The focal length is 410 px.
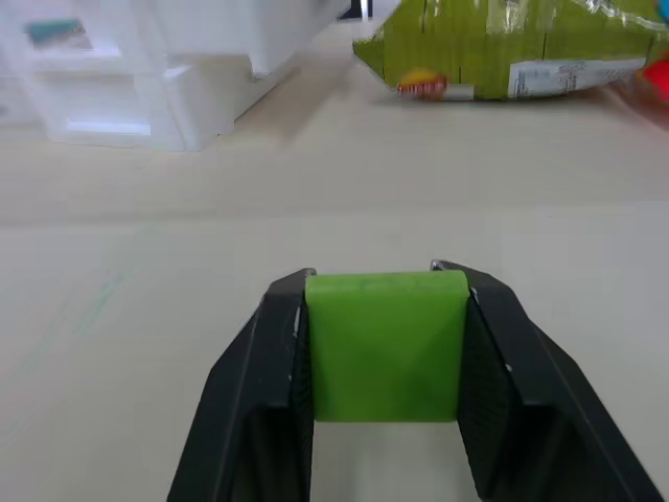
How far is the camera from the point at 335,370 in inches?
3.05

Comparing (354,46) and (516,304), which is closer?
(516,304)

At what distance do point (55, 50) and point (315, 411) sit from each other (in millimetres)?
305

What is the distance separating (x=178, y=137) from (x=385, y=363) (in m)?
0.245

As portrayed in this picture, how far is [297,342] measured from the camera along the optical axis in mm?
65

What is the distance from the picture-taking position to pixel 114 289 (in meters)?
0.174

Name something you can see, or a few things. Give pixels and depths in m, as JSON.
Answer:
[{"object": "light green block", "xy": [385, 345], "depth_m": 0.075}]

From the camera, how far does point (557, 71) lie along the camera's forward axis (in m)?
0.253

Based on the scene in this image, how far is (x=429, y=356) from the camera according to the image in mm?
75

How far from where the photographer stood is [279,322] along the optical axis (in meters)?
0.067

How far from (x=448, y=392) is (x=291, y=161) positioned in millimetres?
197

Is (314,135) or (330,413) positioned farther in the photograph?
(314,135)

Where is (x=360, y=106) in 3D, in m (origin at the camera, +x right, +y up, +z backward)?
(0.019, 0.107, -0.308)

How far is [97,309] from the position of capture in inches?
6.53

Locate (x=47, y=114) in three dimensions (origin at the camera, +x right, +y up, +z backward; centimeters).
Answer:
(-21.2, 9.8, -29.8)

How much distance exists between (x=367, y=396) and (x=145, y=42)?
24.7cm

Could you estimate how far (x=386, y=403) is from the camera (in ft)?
0.259
